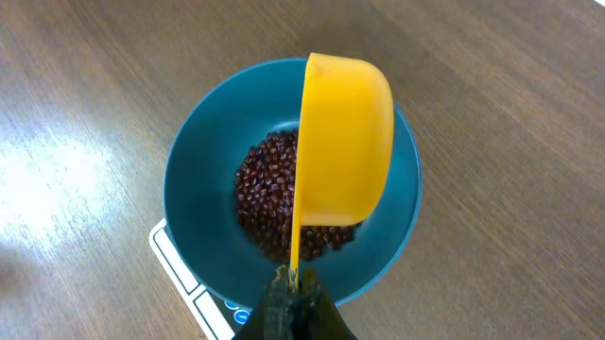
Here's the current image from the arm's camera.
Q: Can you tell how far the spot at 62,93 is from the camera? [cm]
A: 37.7 cm.
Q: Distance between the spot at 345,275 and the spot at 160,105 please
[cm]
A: 27.8 cm or so.
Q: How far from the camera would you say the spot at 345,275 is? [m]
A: Close to 0.206 m.
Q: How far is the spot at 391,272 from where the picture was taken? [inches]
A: Approximately 10.5 in.
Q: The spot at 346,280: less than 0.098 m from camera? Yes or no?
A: No.
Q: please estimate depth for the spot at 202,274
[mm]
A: The camera is 192 mm from the spot at 202,274.
